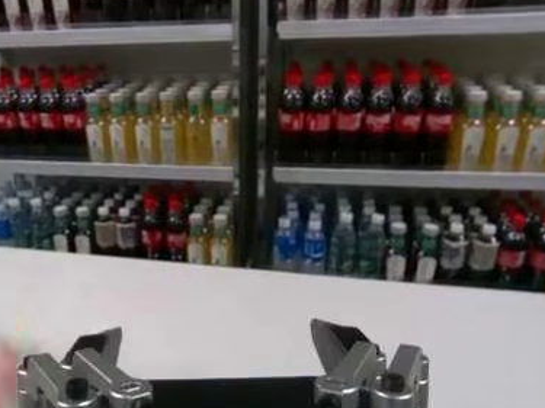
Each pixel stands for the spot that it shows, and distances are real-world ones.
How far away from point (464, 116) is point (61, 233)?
1.169m

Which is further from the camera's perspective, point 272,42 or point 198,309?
point 272,42

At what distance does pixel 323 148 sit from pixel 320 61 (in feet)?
1.136

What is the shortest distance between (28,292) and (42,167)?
3.001 ft

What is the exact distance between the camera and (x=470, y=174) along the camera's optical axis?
4.095 ft

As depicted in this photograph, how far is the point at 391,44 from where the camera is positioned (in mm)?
1486

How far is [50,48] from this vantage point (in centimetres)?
155.9

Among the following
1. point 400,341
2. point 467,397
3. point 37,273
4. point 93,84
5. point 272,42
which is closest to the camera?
point 467,397

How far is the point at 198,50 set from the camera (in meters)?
1.541

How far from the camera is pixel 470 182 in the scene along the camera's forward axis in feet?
4.113

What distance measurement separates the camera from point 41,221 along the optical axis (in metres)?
1.414

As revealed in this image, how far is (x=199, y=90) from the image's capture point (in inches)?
51.83

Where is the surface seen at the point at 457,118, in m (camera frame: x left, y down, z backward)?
(-0.449, -0.209, -1.272)

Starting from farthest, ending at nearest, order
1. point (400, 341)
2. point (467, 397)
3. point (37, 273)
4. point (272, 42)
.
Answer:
1. point (272, 42)
2. point (37, 273)
3. point (400, 341)
4. point (467, 397)

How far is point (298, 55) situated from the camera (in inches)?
59.14

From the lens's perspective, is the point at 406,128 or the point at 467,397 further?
the point at 406,128

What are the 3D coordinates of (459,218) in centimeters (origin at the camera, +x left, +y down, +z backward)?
(-50.0, 4.2, -137.6)

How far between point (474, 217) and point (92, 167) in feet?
3.494

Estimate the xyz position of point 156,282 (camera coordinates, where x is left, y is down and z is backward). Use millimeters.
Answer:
(139, 93, -556)

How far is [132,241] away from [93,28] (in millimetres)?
603

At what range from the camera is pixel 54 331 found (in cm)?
46.1

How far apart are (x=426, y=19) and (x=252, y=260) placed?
0.732 metres

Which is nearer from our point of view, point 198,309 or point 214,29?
point 198,309
